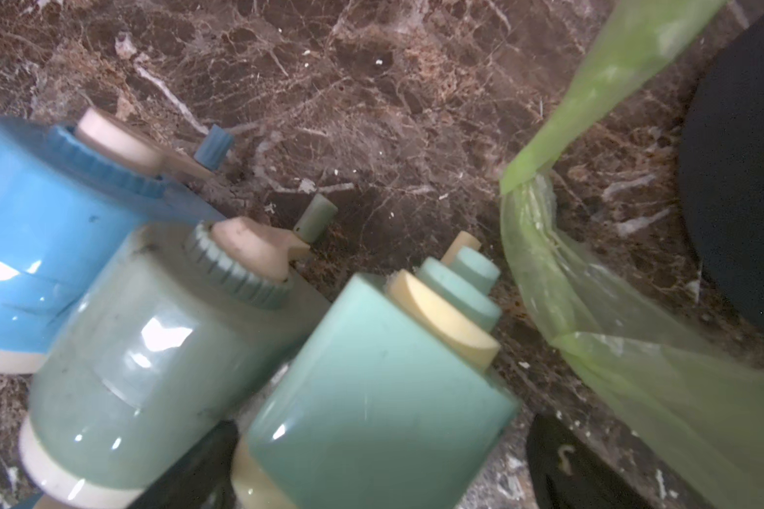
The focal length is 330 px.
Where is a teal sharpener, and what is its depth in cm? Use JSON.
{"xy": [377, 362], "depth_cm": 7.9}
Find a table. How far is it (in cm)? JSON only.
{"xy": [377, 82], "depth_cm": 16.9}
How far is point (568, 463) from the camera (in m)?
0.08
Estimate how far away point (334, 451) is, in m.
0.08
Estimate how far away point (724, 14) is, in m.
0.15
